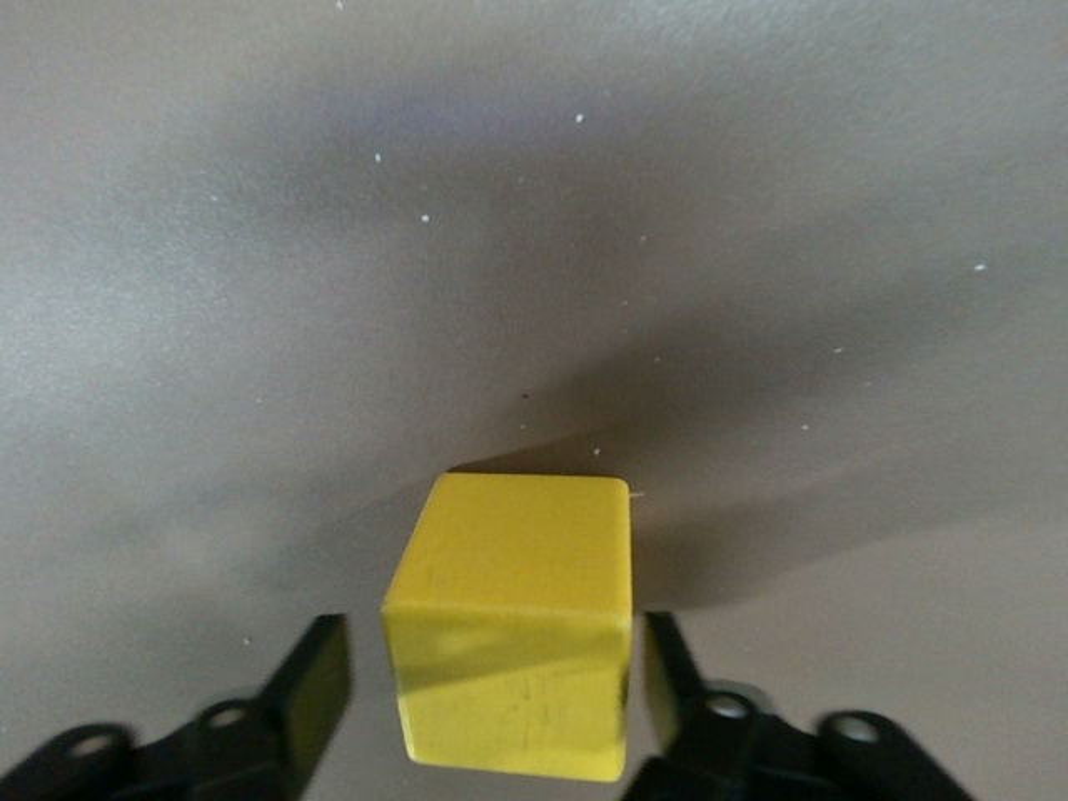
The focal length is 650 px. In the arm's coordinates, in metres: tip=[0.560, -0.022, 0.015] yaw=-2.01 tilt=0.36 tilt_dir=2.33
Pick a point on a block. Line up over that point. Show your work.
Block: at (506, 609)
Spot straight below the gripper: (495, 638)
Error right in the picture ≈ 0.006 m
Error up in the picture ≈ 0.025 m
Picture right, in the arm's axes = (cos(yaw), sin(yaw)) = (cos(-2.01), sin(-2.01)) = (-0.425, -0.905)
Picture up, in the arm's axes = (-sin(yaw), cos(yaw)) = (0.905, -0.425)
Move = error right × picture right + error up × picture up = 0.006 × (-0.425, -0.905) + 0.025 × (0.905, -0.425) = (0.020, -0.016) m
New position = tip + move = (0.560, -0.022) + (0.020, -0.016) = (0.580, -0.038) m
Distance to move = √(0.020² + (-0.016)²) = 0.026 m
Lined up already (within 0.02 m)? 0.026 ≥ 0.02, so no
